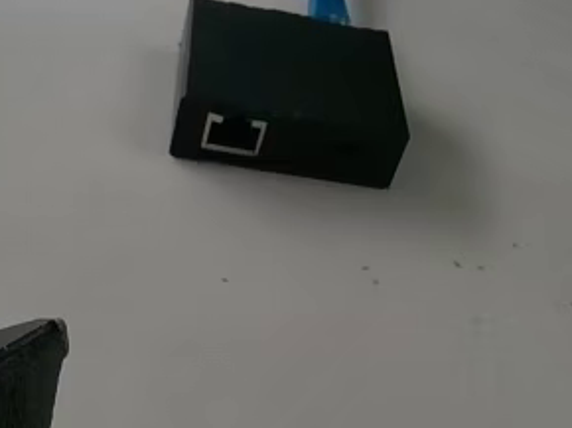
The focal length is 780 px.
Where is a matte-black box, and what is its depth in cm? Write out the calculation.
Pixel: (285, 93)
Opposite edges: (181, 76), (403, 110)
Span in pixels = sqrt((403 - 181)^2 + (110 - 76)^2) = 225 px
Physical span: about 5.8 cm
Distance from the camera = focal length * physical span / span in pixels = 780 * 5.8 / 225 = 20.1 cm
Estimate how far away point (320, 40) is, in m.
0.211
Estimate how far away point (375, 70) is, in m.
0.209
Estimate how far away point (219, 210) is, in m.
0.192
